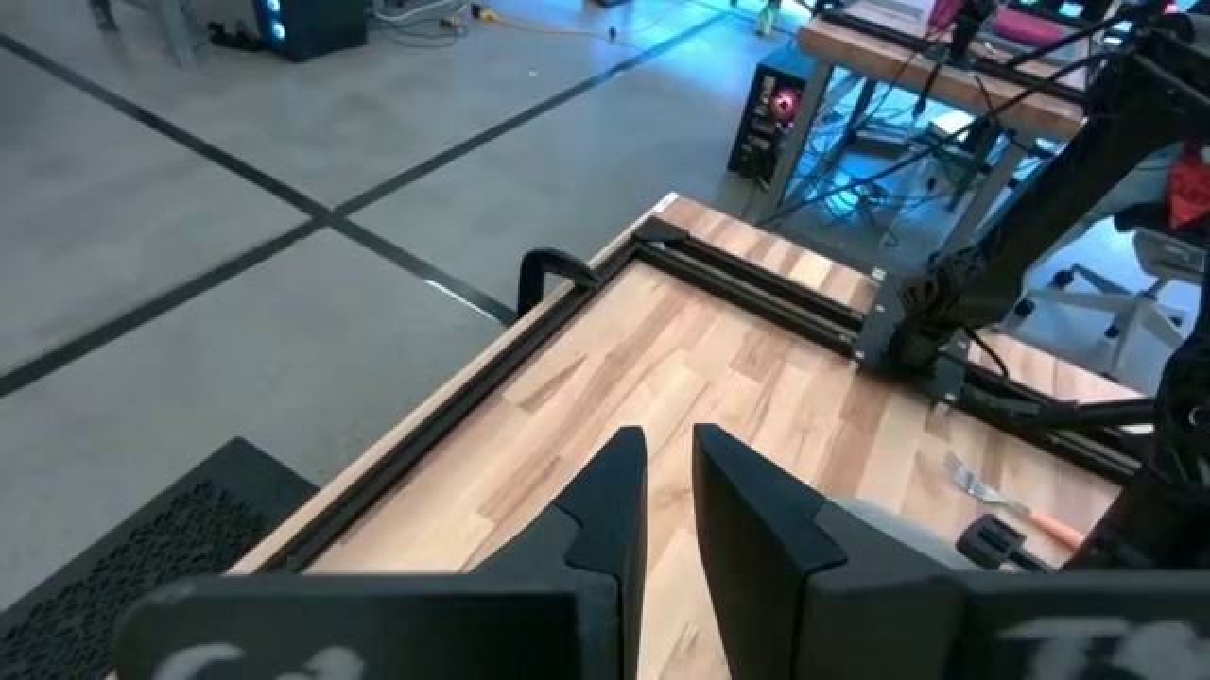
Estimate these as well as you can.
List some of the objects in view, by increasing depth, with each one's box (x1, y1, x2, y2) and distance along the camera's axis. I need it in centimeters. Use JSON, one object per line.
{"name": "black clamp", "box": [957, 514, 1053, 572], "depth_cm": 47.9}
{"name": "black clamp", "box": [968, 389, 1074, 423], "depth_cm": 69.1}
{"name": "wooden workbench", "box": [234, 196, 1131, 678], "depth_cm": 71.0}
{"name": "black clamp", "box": [516, 247, 601, 319], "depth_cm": 75.1}
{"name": "black perforated panel", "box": [0, 440, 316, 680], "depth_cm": 79.3}
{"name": "wooden workbench", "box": [798, 0, 1085, 140], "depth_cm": 151.1}
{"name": "black computer tower", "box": [728, 45, 813, 183], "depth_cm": 257.5}

